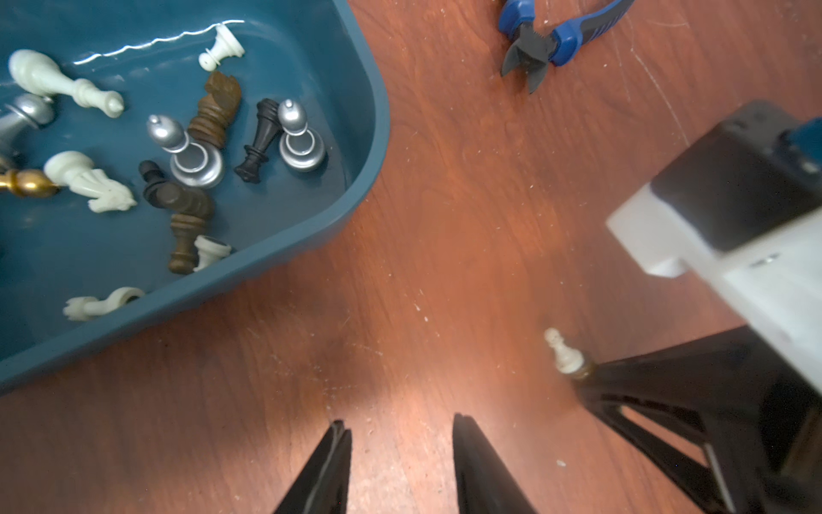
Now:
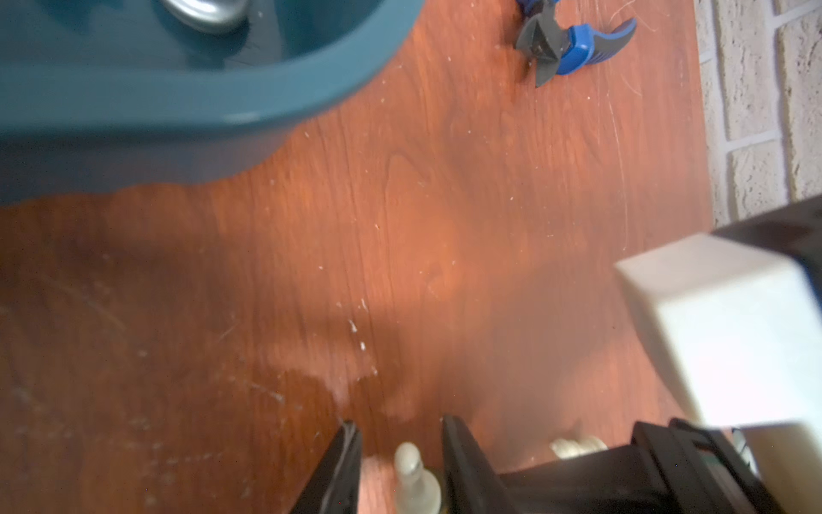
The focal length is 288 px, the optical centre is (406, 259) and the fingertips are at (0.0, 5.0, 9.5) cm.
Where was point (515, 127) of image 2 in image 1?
[522, 129]
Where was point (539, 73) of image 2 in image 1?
[530, 81]
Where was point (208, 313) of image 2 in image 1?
[336, 311]
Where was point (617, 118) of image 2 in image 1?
[653, 64]
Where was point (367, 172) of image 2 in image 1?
[408, 208]
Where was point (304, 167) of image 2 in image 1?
[369, 219]
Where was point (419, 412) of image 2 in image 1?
[477, 357]
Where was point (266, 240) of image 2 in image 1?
[356, 266]
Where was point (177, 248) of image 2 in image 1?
[318, 280]
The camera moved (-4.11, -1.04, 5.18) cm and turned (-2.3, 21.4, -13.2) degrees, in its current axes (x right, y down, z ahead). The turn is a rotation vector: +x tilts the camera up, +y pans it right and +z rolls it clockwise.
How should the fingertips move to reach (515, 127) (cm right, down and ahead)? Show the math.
In image 1: (522, 129)
Lens distortion: small
With the camera's turn undone = (522, 129) rotated by (2.3, -21.4, 13.2) degrees = (436, 143)
Shift in x = 436 - 515 = -79 px
Pixels from centre = 436 - 406 = 30 px
Depth = (focal length × move right - pixels from centre × move ahead) / shift = (288 × (-4.11) - 30 × 5.18) / (-79) = (-1183.68 - 155.4) / (-79) = -1339.08 / (-79) = 17.0 cm
Right of the camera ≈ 6.5 cm
Down from the camera ≈ -7.3 cm
From the fingertips = (right, down, depth) - fingertips = (6.5, -7.3, 17.0) - (0.0, 5.0, 9.5) = (6.5, -12.3, 7.5) cm
Between the fingers? no
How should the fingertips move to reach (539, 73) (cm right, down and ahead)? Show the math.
In image 1: (530, 81)
Lens distortion: small
With the camera's turn undone = (530, 81) rotated by (2.3, -21.4, 13.2) degrees = (452, 103)
Shift in x = 452 - 539 = -87 px
Pixels from centre = 452 - 406 = 46 px
Depth = (focal length × move right - pixels from centre × move ahead) / shift = (288 × (-4.11) - 46 × 5.18) / (-87) = (-1183.68 - 238.28) / (-87) = -1421.96 / (-87) = 16.3 cm
Right of the camera ≈ 7.6 cm
Down from the camera ≈ -9.9 cm
From the fingertips = (right, down, depth) - fingertips = (7.6, -9.9, 16.3) - (0.0, 5.0, 9.5) = (7.6, -14.9, 6.8) cm
Between the fingers? no
